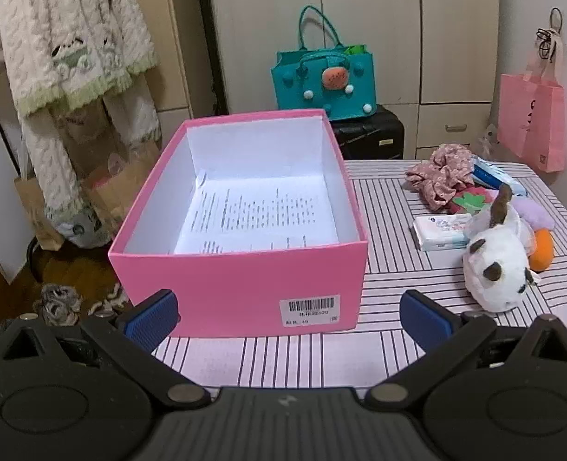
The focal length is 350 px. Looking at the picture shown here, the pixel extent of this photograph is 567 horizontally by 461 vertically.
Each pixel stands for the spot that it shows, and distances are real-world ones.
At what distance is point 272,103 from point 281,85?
223mm

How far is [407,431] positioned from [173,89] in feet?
4.496

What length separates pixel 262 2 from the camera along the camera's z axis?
0.935 metres

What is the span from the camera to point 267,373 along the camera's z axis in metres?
0.287

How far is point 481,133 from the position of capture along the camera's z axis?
4.142 ft

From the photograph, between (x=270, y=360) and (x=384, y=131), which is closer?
(x=270, y=360)

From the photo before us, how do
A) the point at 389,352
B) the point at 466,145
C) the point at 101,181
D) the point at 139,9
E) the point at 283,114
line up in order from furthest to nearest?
the point at 466,145, the point at 101,181, the point at 139,9, the point at 283,114, the point at 389,352

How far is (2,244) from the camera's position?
1.119m

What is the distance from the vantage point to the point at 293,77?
36.28 inches

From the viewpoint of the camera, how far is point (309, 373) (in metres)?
0.283

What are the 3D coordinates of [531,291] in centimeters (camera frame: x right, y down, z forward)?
(28.0, 7.3, 31.6)

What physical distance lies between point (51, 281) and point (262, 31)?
1.354 meters

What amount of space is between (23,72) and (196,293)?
0.787 meters

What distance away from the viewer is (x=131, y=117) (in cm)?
115.8

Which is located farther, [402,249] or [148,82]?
[148,82]

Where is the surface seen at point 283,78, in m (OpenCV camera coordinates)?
(-0.002, -0.431, 0.923)

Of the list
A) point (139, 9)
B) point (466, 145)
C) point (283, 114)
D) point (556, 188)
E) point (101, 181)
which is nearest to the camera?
point (283, 114)

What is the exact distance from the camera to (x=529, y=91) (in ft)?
2.726

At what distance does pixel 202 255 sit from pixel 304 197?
26.5cm

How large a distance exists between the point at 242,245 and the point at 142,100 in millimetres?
1014

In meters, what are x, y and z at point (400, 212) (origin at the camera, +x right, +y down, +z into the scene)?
(0.159, -0.023, 0.451)

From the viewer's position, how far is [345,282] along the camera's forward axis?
269mm

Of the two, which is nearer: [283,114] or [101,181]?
[283,114]
